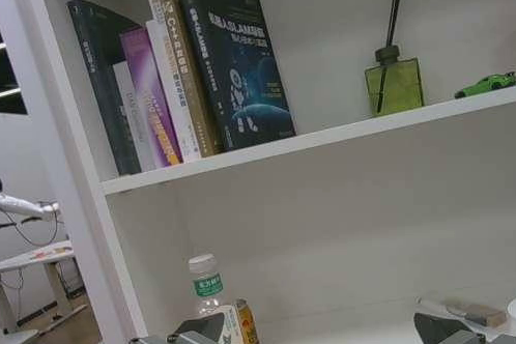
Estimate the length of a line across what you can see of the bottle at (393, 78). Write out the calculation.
Real size: about 8.7 cm
Edges: (366, 83), (420, 75)
Size in pixels = sqrt((420 - 366)^2 + (83 - 75)^2) = 55 px
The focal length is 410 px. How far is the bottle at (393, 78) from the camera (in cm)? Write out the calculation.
Distance = focal length * real size / size in pixels = 410 * 8.7 / 55 = 64.9 cm
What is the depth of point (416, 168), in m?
0.736
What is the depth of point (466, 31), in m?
0.681
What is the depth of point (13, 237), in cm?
389.6
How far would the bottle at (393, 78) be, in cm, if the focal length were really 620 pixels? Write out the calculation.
Distance = focal length * real size / size in pixels = 620 * 8.7 / 55 = 98.1 cm
